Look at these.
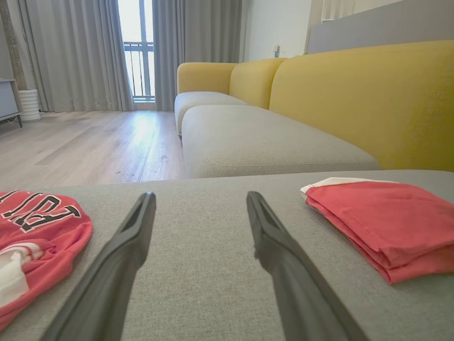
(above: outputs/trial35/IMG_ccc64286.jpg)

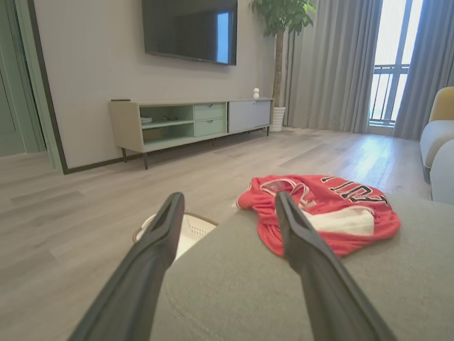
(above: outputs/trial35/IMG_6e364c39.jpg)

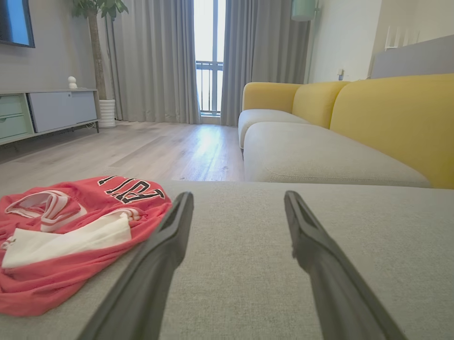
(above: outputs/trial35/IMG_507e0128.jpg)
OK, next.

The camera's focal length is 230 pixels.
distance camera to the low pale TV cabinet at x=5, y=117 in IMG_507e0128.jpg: 169 cm
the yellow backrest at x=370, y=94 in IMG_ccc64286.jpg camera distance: 86 cm
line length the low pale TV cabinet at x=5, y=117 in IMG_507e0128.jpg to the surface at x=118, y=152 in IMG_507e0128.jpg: 80 cm
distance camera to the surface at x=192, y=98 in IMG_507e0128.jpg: 380 cm
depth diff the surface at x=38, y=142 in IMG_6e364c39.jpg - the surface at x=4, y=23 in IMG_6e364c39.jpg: 41 cm
